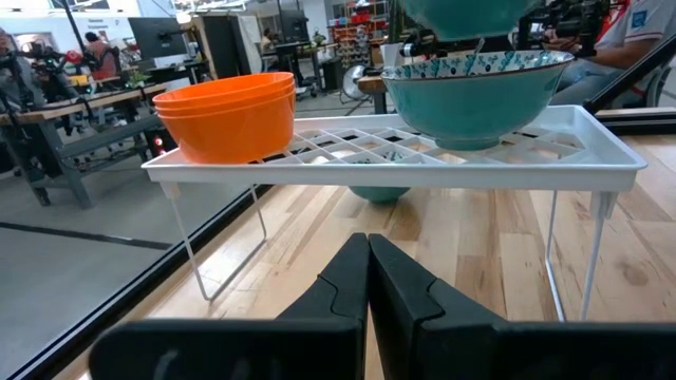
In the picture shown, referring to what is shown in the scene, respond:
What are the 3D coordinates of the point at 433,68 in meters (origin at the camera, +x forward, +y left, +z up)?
(0.287, -0.078, 0.106)

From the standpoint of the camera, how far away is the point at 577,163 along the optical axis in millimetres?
200

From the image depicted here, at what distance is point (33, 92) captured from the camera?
2.73 m

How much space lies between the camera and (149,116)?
3373 millimetres

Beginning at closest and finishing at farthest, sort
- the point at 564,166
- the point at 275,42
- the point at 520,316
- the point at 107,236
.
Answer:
the point at 564,166, the point at 520,316, the point at 107,236, the point at 275,42

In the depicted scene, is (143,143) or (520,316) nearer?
(520,316)

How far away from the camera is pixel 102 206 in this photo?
299.8cm

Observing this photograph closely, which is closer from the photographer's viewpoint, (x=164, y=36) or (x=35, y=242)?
(x=35, y=242)

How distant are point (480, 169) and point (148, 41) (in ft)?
13.42

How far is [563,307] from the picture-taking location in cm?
28.4

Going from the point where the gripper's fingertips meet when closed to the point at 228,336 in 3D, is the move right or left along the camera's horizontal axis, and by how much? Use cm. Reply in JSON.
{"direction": "left", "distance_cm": 2.1}

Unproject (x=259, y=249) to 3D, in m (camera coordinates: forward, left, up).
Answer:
(0.427, 0.102, -0.070)

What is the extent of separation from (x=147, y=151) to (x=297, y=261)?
3789 millimetres

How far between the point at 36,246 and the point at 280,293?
3.05 metres

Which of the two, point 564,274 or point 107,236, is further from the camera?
point 107,236

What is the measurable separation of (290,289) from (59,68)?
3370mm

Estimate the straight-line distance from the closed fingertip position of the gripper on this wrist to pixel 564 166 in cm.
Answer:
13.5

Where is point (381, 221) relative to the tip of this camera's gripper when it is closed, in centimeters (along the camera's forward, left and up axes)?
(34.1, -4.4, -1.7)

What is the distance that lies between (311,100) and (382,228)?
448.2 centimetres

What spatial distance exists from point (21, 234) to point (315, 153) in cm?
353.2

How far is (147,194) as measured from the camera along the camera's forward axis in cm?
312.2

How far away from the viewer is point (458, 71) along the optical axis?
0.28 metres

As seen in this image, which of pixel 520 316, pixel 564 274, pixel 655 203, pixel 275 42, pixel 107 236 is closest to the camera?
pixel 520 316

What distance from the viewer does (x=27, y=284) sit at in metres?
2.04

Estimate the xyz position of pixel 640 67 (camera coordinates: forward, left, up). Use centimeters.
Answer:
(56.8, -50.4, 21.3)

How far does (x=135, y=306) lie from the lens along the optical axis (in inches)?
14.13

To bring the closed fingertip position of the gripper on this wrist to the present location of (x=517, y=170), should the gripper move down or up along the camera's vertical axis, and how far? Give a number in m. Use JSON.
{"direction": "up", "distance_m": 0.032}
